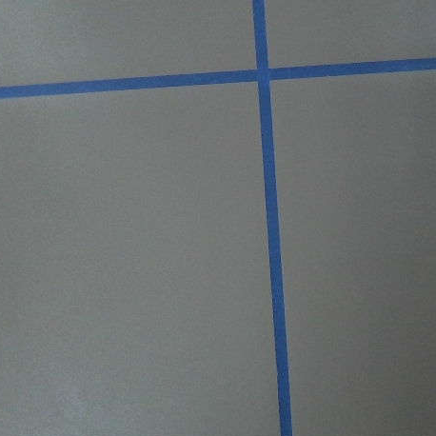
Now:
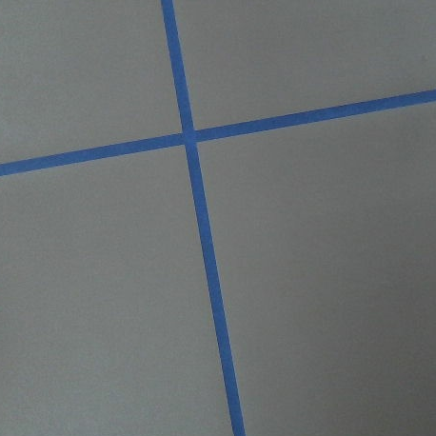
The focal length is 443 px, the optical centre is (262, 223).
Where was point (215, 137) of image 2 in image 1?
[288, 77]
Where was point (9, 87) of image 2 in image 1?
[92, 6]
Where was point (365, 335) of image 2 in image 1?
[414, 289]
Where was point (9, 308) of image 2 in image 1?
[67, 224]
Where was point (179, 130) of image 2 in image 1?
[254, 67]
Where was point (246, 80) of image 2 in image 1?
[325, 23]
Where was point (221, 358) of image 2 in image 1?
[269, 295]
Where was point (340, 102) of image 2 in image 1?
[416, 55]
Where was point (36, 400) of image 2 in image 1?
[83, 316]
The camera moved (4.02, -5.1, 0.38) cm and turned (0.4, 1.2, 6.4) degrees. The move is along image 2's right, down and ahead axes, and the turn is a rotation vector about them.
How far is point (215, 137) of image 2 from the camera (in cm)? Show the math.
In image 1: (288, 77)
Lens distortion: small
Without the rotation = (288, 77) rotated by (-0.4, -1.2, -6.4) degrees = (262, 79)
Disparity in y = 79 - 137 = -58 px
Pixels from centre = 79 - 223 = -144 px
Depth = (focal length * move down - pixels from centre * move ahead) / disparity = (443 * (-5.1) - (-144) * 0.38) / (-58) = (-2259.3 - (-54.72)) / (-58) = -2204.58 / (-58) = 38.0 cm
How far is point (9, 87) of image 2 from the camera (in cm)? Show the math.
In image 1: (92, 6)
Lens distortion: small
Without the rotation = (92, 6) rotated by (-0.4, -1.2, -6.4) degrees = (59, 29)
Disparity in y = 29 - 87 = -58 px
Pixels from centre = 29 - 223 = -194 px
Depth = (focal length * move down - pixels from centre * move ahead) / disparity = (443 * (-5.1) - (-194) * 0.38) / (-58) = (-2259.3 - (-73.72)) / (-58) = -2185.58 / (-58) = 37.7 cm
